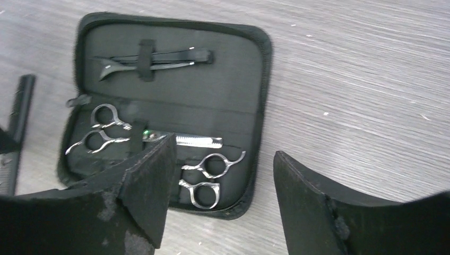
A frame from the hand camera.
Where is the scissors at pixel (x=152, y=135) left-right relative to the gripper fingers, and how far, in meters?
It's 0.074 m to the left.

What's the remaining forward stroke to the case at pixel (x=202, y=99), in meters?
About 0.100 m.

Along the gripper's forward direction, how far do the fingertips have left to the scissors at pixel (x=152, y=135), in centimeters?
Approximately 6.5 cm.

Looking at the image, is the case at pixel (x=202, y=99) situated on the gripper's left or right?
Looks like left.

